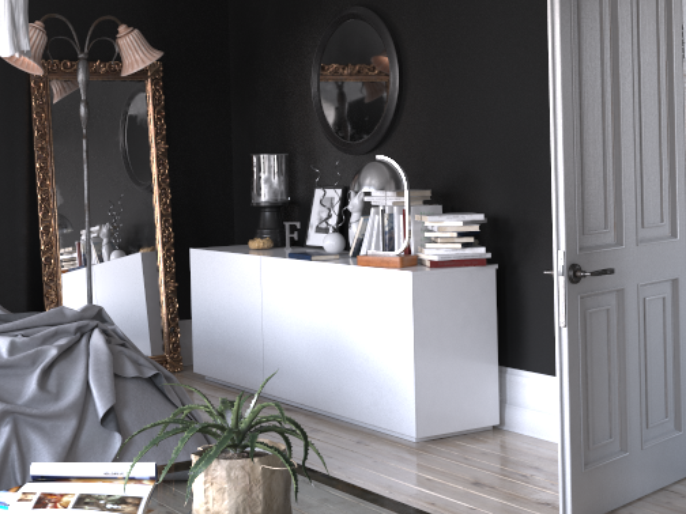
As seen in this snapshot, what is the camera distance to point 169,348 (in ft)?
27.5

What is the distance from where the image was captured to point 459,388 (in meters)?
6.36

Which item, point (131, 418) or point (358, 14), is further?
point (358, 14)

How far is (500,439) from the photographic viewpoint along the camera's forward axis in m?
6.35

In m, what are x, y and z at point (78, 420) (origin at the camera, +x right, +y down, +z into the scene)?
(-1.14, 0.71, 5.18)

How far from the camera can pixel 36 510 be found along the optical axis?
2818 millimetres

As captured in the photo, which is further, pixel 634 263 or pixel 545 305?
pixel 545 305

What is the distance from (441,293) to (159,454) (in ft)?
5.71

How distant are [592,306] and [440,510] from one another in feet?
3.44

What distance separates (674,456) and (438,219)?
1.65 m

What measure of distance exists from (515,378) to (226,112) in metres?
3.35

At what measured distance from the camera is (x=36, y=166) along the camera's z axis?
790 centimetres

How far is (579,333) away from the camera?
15.9 feet

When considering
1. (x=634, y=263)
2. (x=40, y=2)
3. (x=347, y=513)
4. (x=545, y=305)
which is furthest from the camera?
(x=40, y=2)

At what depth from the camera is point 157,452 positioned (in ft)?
17.5

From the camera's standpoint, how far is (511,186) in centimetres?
646

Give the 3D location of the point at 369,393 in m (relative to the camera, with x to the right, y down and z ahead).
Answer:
(0.13, 0.72, 6.51)

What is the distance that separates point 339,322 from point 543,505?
1852mm

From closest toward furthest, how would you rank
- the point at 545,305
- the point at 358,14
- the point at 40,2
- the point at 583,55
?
the point at 583,55 → the point at 545,305 → the point at 358,14 → the point at 40,2

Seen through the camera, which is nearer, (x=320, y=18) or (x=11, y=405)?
(x=11, y=405)

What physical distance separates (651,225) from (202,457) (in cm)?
302

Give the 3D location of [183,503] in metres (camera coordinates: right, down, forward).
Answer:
(-0.42, 0.65, 3.19)

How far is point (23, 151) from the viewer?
794cm
